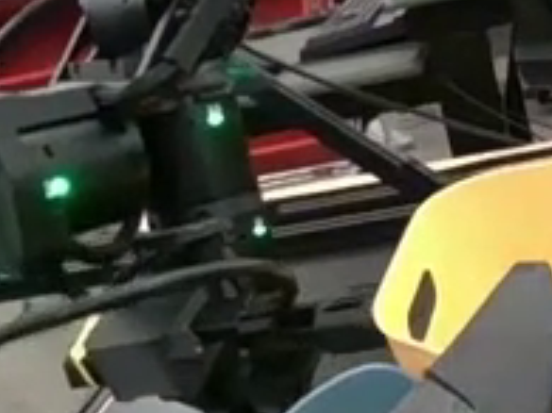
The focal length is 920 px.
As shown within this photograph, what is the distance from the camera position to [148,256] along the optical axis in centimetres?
43.8

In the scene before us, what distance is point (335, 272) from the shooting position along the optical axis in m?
0.77

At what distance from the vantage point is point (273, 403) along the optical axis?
460 mm

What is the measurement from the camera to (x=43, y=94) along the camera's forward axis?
415mm

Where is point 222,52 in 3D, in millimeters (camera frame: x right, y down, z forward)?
(-24, -74, 446)

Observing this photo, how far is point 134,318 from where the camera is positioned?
420 millimetres

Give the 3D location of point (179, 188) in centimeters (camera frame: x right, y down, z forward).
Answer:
(-4.2, -0.9, 44.3)

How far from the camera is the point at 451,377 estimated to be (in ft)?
0.24

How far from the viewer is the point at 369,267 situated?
756 mm

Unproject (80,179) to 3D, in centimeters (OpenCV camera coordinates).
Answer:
(-7.9, -1.2, 40.9)

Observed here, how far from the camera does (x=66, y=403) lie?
71.7cm

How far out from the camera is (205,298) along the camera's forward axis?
425 millimetres

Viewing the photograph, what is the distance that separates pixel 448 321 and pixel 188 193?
0.516ft
